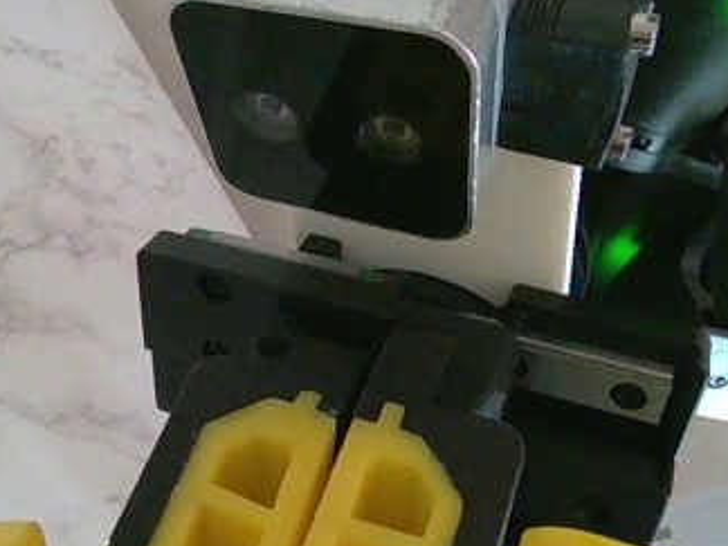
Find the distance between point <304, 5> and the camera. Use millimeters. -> About 105 millimeters
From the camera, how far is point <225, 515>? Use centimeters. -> About 12.6 centimeters
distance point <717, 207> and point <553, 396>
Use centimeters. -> About 9.6 centimeters
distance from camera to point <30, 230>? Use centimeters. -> About 48.2 centimeters
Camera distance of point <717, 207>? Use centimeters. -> About 22.8 centimeters
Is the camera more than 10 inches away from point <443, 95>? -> No
